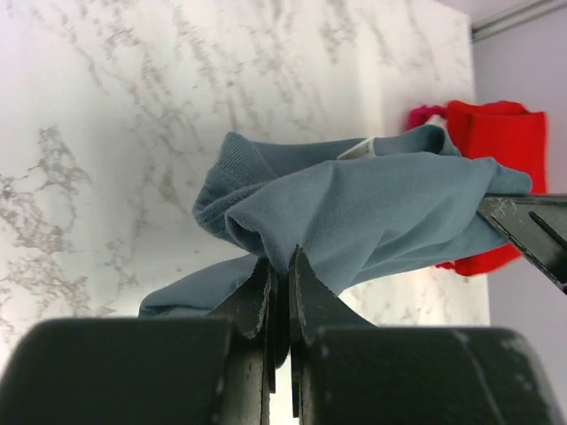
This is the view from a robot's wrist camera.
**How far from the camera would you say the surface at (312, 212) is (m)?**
0.154

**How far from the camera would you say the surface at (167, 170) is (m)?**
0.302

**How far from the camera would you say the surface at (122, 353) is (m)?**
0.033

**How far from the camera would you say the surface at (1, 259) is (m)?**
0.234

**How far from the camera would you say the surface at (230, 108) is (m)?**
0.339

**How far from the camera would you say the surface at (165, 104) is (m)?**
0.301

